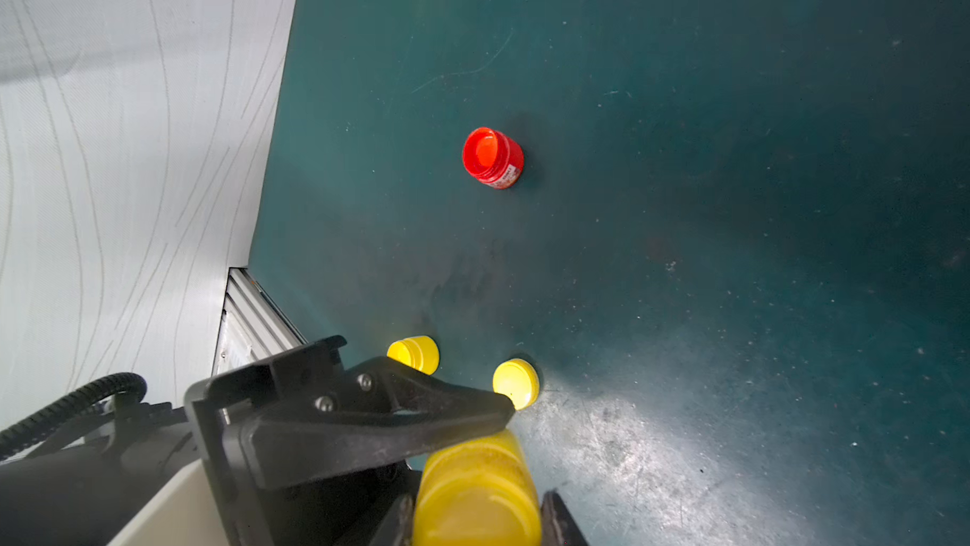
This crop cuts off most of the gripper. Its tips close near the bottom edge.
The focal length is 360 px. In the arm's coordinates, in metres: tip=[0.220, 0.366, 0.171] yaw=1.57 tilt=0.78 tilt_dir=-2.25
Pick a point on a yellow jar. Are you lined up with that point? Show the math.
Yellow jar: pixel (475, 513)
Where the gripper would land if it went straight down: (471, 516)
Offset right in the picture ≈ 0.008 m
Offset up in the picture ≈ 0.007 m
Picture right, in the arm's axes = (cos(yaw), sin(yaw)) = (cos(1.57), sin(1.57)) = (0.001, 1.000)
Picture up, in the arm's axes = (-sin(yaw), cos(yaw)) = (-1.000, 0.001)
Move = offset right × picture right + offset up × picture up = 0.008 × (0.001, 1.000) + 0.007 × (-1.000, 0.001) = (-0.007, 0.008) m
New position = tip + move = (0.220, 0.366) + (-0.007, 0.008) = (0.213, 0.374) m
Length of the move = √((-0.007)² + 0.008²) = 0.011 m
Lined up (within 0.02 m)? 0.011 < 0.02, so yes
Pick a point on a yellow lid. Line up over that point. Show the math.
Yellow lid: pixel (514, 382)
Where the gripper would land if it went straight down: (471, 516)
Offset right in the picture ≈ -0.074 m, after correcting for the viewing angle (in raw pixels, the point is right of the landing spot)
Offset up in the picture ≈ 0.003 m
Picture right, in the arm's axes = (cos(yaw), sin(yaw)) = (cos(1.57), sin(1.57)) = (0.001, 1.000)
Picture up, in the arm's axes = (-sin(yaw), cos(yaw)) = (-1.000, 0.001)
Move = offset right × picture right + offset up × picture up = -0.074 × (0.001, 1.000) + 0.003 × (-1.000, 0.001) = (-0.003, -0.074) m
New position = tip + move = (0.220, 0.366) + (-0.003, -0.074) = (0.217, 0.292) m
Length of the move = √((-0.003)² + (-0.074)²) = 0.074 m
Lined up to begin with (within 0.02 m)? 0.074 ≥ 0.02, so no
